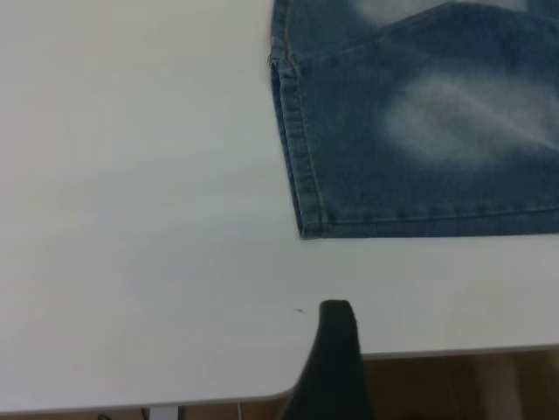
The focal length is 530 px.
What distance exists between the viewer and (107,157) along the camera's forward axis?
0.476m

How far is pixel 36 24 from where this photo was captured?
0.571 metres

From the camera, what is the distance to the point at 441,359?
0.390 metres

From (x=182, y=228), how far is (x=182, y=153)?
2.97 inches

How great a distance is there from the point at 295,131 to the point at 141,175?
139 millimetres

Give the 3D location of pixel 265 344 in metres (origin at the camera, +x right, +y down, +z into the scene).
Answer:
(-0.014, 0.093, 0.387)

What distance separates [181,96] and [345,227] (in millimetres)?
207

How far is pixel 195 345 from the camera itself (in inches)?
15.31

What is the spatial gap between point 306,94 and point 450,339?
0.797ft

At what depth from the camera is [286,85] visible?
0.489 m

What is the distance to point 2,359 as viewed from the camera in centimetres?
39.1

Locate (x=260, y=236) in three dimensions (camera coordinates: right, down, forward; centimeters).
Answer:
(-2.0, 1.7, 43.0)

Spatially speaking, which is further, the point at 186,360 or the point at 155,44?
the point at 155,44

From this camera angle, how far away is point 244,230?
1.422ft

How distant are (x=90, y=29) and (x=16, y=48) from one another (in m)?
0.077

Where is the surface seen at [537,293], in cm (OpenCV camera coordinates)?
(18.4, 5.7, 39.4)

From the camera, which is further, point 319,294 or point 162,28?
point 162,28

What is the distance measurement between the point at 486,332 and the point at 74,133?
15.21 inches

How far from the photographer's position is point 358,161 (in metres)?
0.449

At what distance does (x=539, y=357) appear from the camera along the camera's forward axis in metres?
0.391

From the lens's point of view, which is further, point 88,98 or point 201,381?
point 88,98
